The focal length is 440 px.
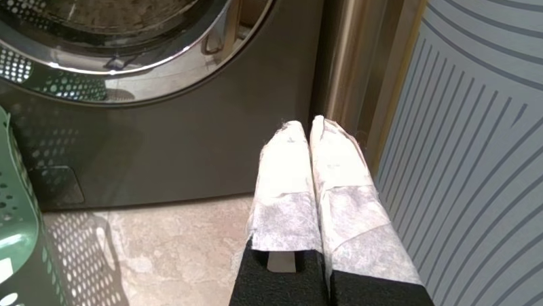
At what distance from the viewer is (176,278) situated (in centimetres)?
80.6

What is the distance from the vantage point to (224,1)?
2.035 ft

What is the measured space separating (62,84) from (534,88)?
63.9 cm

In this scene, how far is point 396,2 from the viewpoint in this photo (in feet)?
0.76

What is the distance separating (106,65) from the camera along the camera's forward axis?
0.66 meters

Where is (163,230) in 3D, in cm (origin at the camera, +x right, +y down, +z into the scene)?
(-21.4, 15.4, 87.2)

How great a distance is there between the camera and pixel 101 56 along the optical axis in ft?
2.13

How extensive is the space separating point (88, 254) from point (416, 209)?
0.68 metres

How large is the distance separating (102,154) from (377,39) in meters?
0.66

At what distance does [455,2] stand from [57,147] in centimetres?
70.1

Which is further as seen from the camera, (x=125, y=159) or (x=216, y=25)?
(x=125, y=159)

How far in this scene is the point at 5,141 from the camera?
0.72 meters

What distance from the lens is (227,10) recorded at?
627 millimetres

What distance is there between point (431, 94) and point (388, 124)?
74 mm

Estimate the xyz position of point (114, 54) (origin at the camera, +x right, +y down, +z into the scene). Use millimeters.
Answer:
(-233, -146, 652)

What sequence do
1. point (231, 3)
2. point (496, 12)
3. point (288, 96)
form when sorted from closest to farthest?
point (496, 12) → point (231, 3) → point (288, 96)

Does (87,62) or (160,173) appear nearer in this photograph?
(87,62)

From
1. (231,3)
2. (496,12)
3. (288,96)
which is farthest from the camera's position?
(288,96)

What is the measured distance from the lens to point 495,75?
23.9 centimetres

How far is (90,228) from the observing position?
86.5cm

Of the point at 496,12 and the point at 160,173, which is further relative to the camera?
the point at 160,173

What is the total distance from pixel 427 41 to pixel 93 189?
0.72 meters

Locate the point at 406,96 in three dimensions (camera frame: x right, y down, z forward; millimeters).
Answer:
(108, -45, 350)
